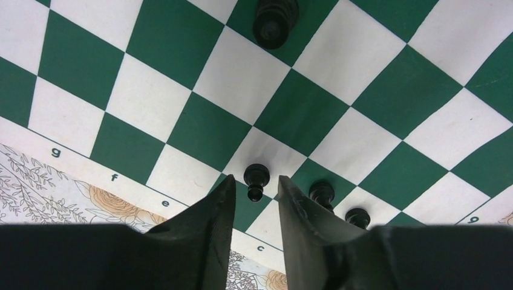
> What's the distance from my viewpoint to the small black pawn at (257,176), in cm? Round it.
15 centimetres
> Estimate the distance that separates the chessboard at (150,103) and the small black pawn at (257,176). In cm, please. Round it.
7 centimetres
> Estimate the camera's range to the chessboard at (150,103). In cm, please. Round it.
14 centimetres
